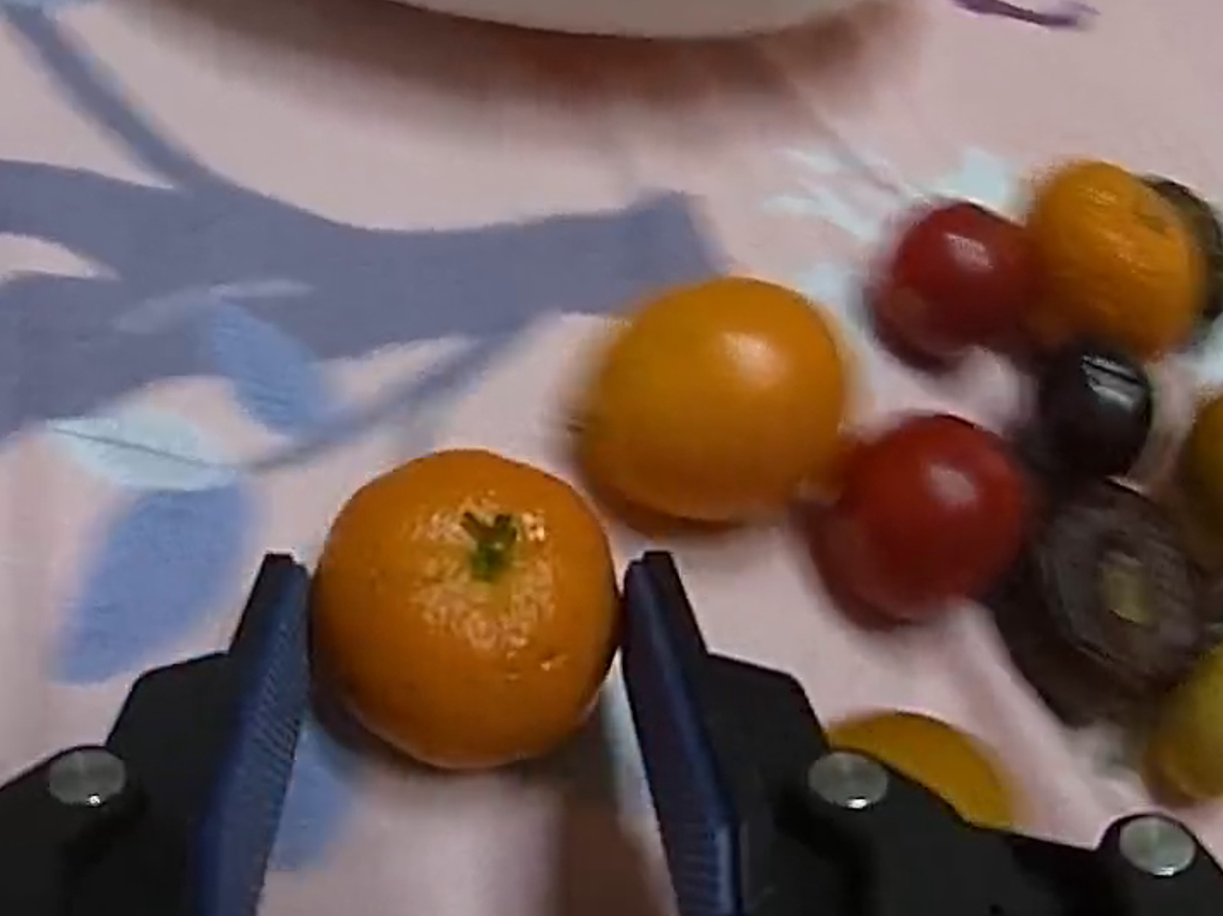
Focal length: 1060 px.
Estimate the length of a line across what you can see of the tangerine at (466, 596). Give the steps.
Actual size: about 3.8 cm
Endpoints: (466, 450), (466, 772)
Apparent size = 772 - 450 = 322 px
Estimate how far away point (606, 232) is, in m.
0.190
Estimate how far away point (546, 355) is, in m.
0.170
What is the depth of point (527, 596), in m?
0.112
